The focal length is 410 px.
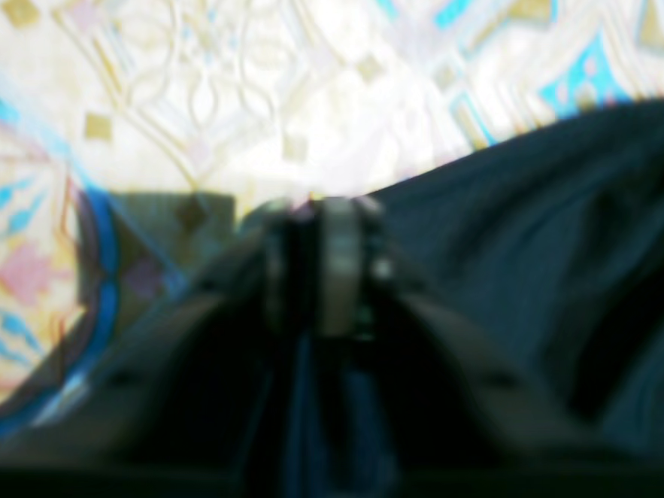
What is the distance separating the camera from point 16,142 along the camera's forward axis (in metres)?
0.10

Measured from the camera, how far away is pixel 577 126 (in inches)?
4.99

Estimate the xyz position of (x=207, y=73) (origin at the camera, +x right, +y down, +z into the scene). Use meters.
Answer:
(-0.034, -0.047, 0.109)

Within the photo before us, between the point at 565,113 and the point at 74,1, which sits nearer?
the point at 74,1

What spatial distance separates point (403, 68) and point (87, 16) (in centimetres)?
8.5

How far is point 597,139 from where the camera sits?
0.13 m

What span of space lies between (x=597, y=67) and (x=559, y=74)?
0.047 feet

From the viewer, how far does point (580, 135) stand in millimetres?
125

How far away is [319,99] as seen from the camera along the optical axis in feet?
0.38

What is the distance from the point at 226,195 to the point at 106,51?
47 mm

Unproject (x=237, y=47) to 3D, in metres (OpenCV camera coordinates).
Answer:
(-0.026, -0.055, 0.110)

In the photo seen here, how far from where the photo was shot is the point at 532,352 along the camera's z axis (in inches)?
4.95

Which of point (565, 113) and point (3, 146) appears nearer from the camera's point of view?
point (3, 146)

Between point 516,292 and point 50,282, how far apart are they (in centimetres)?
13.0

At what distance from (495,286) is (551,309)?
0.069 ft

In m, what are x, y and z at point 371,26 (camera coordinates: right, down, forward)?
(0.011, -0.064, 0.118)

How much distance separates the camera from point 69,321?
0.11m

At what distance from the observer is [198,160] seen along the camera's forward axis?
0.11 metres

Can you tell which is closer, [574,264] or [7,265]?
[7,265]

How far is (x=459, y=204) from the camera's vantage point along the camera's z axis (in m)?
0.12
